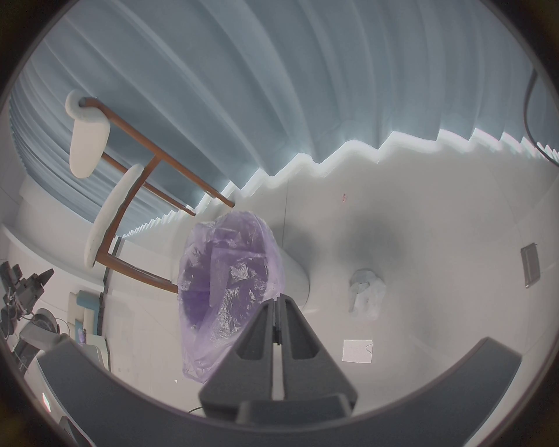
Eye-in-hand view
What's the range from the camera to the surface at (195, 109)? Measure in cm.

The z-distance from the camera to the surface at (195, 109) is 44.3 centimetres.

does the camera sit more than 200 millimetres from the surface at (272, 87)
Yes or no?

Yes

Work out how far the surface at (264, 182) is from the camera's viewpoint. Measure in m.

The surface at (264, 182) appears at a camera distance of 0.748 metres.

